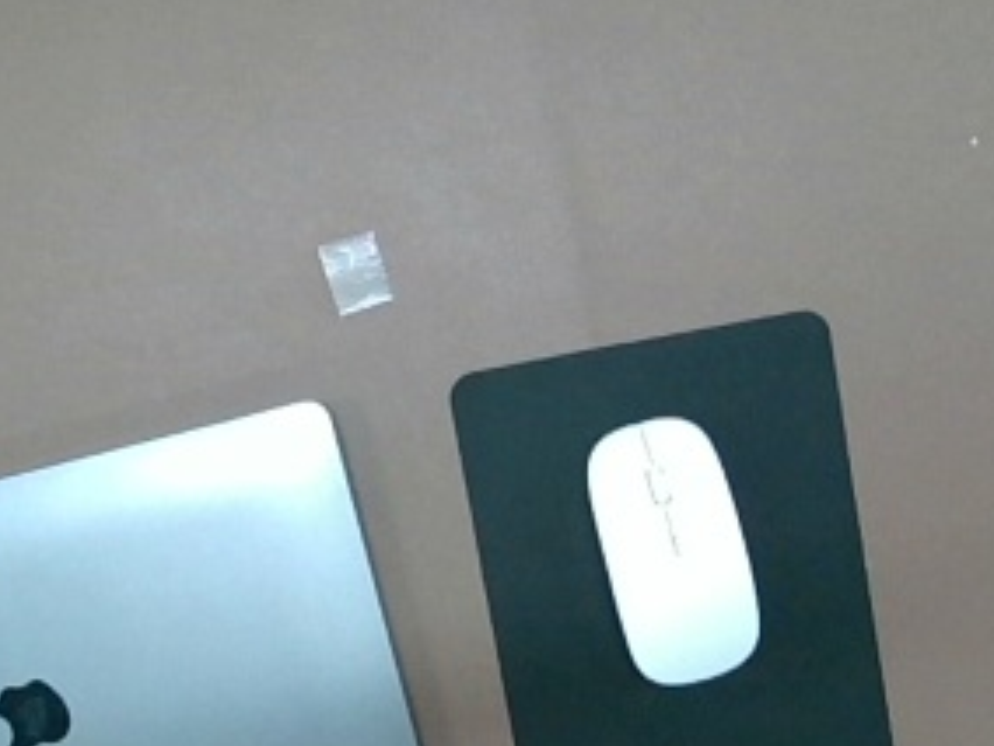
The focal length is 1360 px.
**Approaching the white mouse to sweep it over to the closed silver laptop: come at it from the right or left, in camera terms?**
Right.

**If paper is unrolled rightward across the image from beyond both, which of the white mouse or the closed silver laptop vanishes under it second?**
The white mouse.

